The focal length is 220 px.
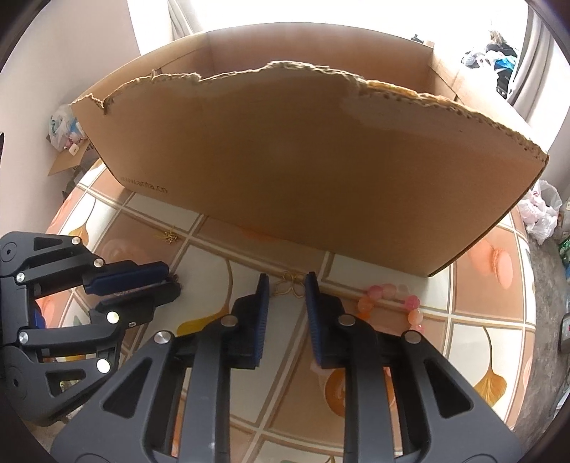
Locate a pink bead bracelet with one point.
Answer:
(388, 297)

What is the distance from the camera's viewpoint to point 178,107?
74mm

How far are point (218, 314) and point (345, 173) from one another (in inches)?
4.11

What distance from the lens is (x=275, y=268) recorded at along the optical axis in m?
0.135

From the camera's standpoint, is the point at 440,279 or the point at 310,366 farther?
the point at 440,279

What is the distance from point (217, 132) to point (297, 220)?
63 millimetres

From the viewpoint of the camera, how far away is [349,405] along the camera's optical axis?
0.148 ft

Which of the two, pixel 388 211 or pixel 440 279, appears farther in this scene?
pixel 440 279

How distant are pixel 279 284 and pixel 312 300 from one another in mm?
38

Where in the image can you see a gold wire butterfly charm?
(289, 285)

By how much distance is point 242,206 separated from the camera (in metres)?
0.129

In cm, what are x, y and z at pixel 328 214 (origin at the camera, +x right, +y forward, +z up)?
(2.1, 10.6, 0.6)

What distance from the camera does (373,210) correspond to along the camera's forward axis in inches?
3.60

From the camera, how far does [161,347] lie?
6.0cm

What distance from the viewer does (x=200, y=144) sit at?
92mm

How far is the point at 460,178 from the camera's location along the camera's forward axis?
0.058 metres

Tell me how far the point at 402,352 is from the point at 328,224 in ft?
0.238

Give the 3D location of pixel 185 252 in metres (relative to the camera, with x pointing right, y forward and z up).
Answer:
(-0.072, 0.143, -0.018)

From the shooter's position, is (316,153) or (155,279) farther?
(155,279)
